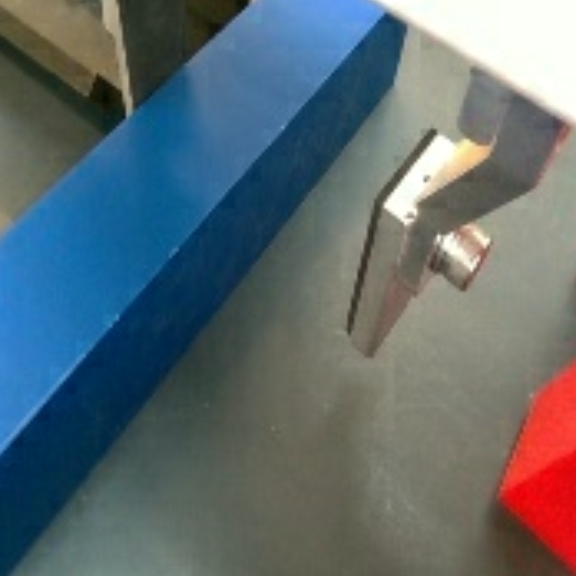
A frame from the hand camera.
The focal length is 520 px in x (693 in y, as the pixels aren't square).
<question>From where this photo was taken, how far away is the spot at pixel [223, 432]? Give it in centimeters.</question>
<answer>It's roughly 14 cm from the lens.</answer>
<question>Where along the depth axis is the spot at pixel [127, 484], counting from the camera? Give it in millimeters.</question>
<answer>Roughly 135 mm from the viewpoint.</answer>
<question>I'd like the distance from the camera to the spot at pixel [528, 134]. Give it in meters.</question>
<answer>Looks like 0.09 m.</answer>
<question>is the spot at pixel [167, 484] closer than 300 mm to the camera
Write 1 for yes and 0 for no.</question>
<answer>1</answer>
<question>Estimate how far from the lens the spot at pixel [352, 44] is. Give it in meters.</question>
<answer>0.17 m or so.</answer>
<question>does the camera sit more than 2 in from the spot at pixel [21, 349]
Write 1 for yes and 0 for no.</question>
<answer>1</answer>
